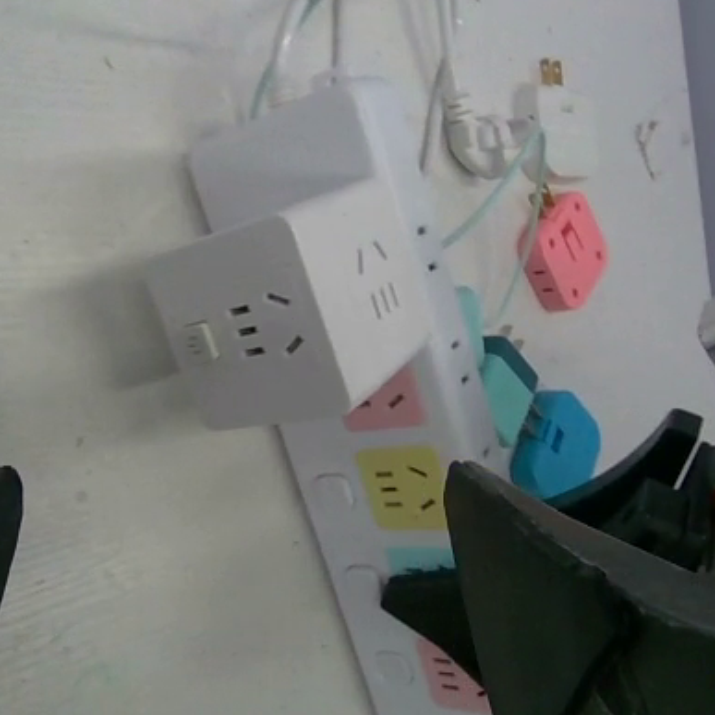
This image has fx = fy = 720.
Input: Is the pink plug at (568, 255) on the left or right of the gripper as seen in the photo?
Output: Right.
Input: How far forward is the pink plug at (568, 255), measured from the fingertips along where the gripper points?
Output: 9.5 inches.
